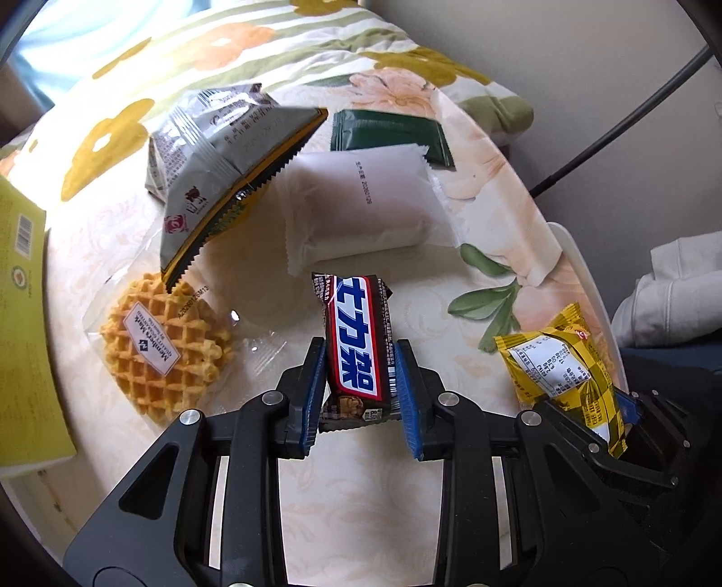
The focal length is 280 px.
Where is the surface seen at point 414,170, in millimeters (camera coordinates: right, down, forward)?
(33, -67, 162)

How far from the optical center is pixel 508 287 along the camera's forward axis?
19.1cm

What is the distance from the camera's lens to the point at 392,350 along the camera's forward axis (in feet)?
0.376

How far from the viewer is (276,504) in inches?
1.79

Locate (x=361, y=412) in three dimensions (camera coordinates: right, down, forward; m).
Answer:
(0.000, 0.053, 0.102)

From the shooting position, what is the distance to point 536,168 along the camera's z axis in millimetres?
543

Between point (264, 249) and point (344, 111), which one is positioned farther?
point (344, 111)

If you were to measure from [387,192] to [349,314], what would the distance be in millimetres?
78

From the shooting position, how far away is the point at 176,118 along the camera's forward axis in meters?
0.107

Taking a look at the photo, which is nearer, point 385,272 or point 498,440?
point 498,440

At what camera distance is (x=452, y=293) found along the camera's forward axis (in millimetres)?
183

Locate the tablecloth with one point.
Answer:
[113, 235]

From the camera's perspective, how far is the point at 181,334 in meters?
0.121

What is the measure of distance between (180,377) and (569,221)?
2.449 ft

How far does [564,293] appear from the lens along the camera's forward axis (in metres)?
0.168

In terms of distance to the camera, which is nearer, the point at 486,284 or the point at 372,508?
the point at 372,508

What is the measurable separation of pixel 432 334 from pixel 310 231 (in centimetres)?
10.0

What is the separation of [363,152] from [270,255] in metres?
0.085
